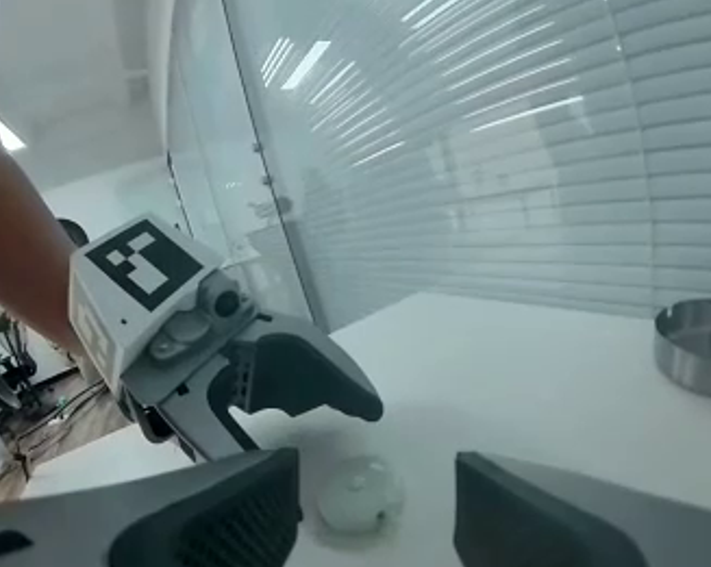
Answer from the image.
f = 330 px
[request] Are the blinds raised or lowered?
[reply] The blinds are lowered.
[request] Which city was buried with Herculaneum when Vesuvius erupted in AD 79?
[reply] Pompeii
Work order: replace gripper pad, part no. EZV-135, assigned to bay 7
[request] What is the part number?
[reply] EZV-135
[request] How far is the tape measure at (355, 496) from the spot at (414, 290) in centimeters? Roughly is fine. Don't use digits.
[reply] forty-four centimetres
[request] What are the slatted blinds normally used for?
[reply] Blocking light and giving privacy
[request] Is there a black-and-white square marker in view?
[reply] Yes, there is
